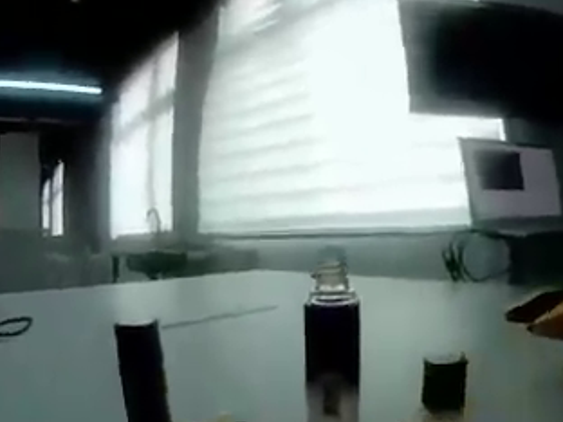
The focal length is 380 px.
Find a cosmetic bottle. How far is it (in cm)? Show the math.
Location: (331, 368)
Endpoints: (304, 348), (359, 348)
Size in the image = 359 − 304 = 55 px
Physical size ≈ 3.2 cm
Distance = focal length × physical size / size in the image = 380 × 3.2 / 55 = 22.1 cm
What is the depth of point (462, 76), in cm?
86.9
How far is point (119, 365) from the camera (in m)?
0.196
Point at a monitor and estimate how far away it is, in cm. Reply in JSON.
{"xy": [506, 62], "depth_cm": 84.3}
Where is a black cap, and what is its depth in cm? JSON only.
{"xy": [443, 383], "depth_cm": 24.8}
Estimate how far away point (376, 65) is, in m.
1.489
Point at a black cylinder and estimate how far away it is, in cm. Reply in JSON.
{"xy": [141, 383], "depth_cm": 19.5}
